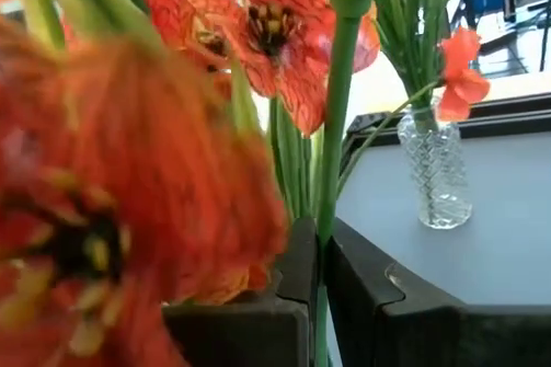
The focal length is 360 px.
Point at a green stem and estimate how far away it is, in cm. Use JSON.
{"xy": [431, 85], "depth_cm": 30.1}
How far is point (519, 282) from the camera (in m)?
0.287
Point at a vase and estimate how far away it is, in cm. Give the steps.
Position in the image: (431, 138)
Edge pixels: (411, 173), (463, 161)
Size in pixels = sqrt((463 - 411)^2 + (173 - 161)^2) = 53 px
Actual size: about 4.9 cm
Distance from the camera = focal length * actual size / size in pixels = 360 * 4.9 / 53 = 33.3 cm
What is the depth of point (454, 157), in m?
0.330
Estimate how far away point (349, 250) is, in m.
0.081
